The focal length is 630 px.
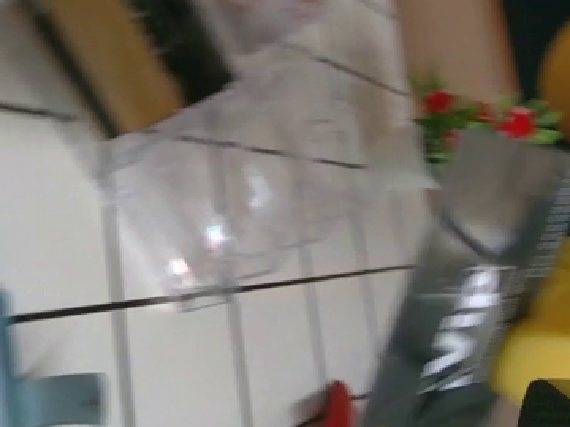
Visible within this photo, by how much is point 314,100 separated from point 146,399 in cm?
31.5

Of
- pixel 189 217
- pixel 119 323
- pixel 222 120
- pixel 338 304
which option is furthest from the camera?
pixel 338 304

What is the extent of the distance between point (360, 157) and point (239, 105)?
0.194m

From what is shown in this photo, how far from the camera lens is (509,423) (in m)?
0.736

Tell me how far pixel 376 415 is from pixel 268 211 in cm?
33.5

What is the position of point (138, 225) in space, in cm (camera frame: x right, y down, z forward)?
(-8.2, 0.7, 34.7)

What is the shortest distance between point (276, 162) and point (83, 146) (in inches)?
7.50

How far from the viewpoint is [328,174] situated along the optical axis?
555 millimetres

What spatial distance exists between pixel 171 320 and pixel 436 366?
242mm

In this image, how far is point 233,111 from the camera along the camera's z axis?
0.447 meters

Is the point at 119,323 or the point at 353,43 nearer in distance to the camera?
the point at 119,323

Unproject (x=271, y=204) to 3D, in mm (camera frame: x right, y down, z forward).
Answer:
(-11, -7, 470)

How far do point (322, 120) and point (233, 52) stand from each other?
0.247m

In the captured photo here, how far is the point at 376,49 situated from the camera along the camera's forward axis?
0.705 m

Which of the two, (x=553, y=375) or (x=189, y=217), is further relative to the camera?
(x=189, y=217)

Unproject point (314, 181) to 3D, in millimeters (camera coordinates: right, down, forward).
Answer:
(24, -28, 530)

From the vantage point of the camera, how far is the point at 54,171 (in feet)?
1.001

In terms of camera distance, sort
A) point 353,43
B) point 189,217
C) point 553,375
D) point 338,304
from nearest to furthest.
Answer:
point 553,375, point 189,217, point 338,304, point 353,43

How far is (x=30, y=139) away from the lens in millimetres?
296

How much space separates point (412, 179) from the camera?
1.991ft

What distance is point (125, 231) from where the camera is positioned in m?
0.339

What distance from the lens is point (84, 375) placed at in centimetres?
30.1

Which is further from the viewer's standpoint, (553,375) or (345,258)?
(345,258)
